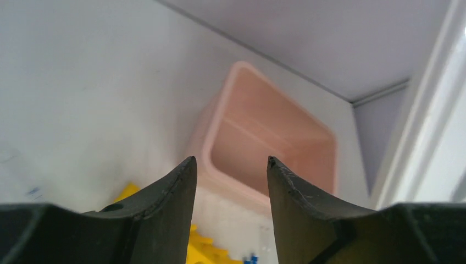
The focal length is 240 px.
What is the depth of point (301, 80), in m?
0.763
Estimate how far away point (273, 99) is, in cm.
45.2
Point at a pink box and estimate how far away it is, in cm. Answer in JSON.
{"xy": [254, 126], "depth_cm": 53.2}
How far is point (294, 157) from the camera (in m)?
0.566
